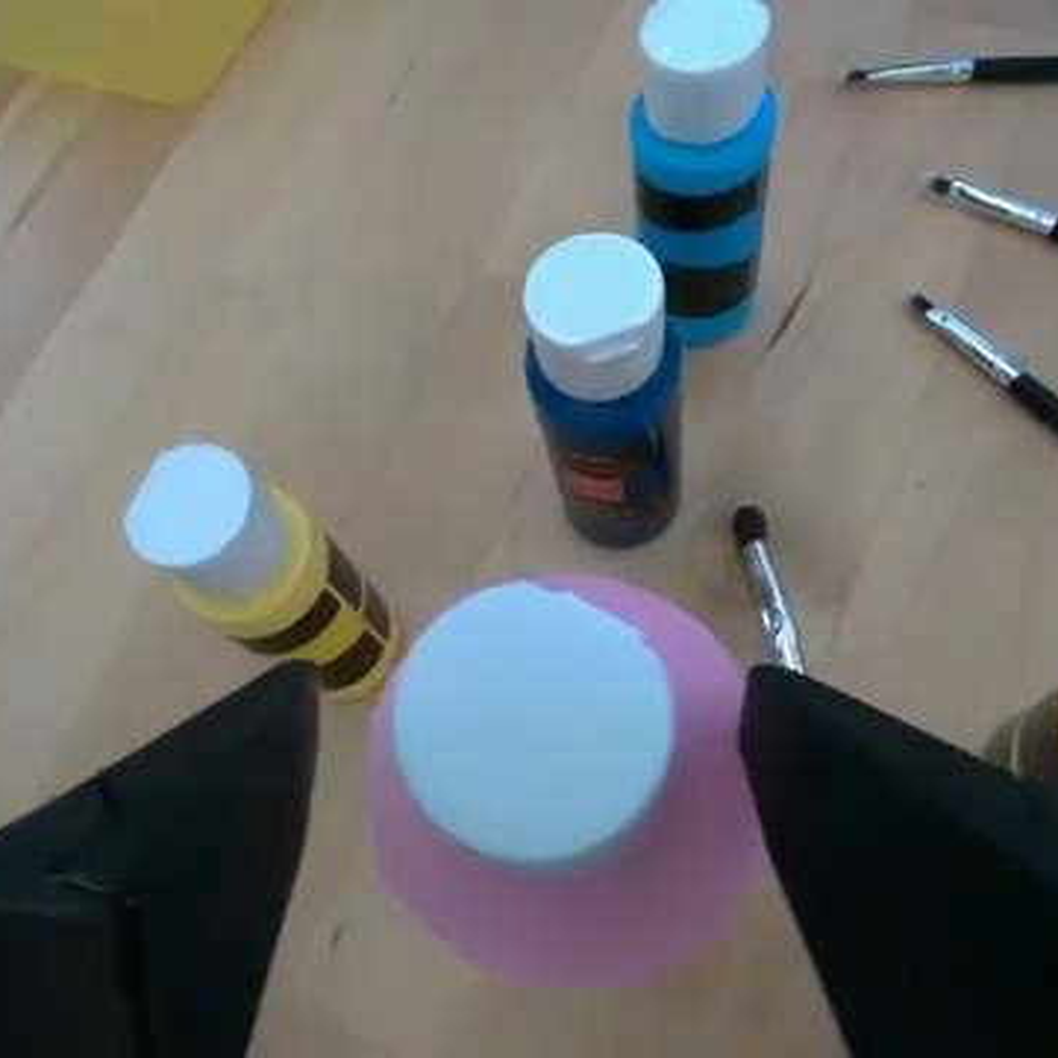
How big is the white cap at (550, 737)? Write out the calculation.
Real size ≈ 3.0 cm
Edges: (405, 659), (656, 794)
Size in the image = √((656 − 405)² + (794 − 659)²) = 285 px
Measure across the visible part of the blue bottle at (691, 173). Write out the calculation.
Real size ≈ 3.0 cm
Edges: (636, 173), (768, 173)
Size in the image = 768 − 636 = 132 px
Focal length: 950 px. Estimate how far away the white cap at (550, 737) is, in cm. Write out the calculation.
Distance from the camera = focal length × real size / size in the image = 950 × 3.0 / 285 = 10.0 cm
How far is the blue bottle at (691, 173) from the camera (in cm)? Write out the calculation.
Distance from the camera = focal length × real size / size in the image = 950 × 3.0 / 132 = 21.6 cm
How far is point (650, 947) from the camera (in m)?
0.10
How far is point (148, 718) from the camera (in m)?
0.28
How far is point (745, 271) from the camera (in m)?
0.26
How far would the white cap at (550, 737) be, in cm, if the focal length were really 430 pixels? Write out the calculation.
Distance from the camera = focal length × real size / size in the image = 430 × 3.0 / 285 = 4.5 cm
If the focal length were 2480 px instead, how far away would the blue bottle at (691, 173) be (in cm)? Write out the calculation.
Distance from the camera = focal length × real size / size in the image = 2480 × 3.0 / 132 = 56.4 cm
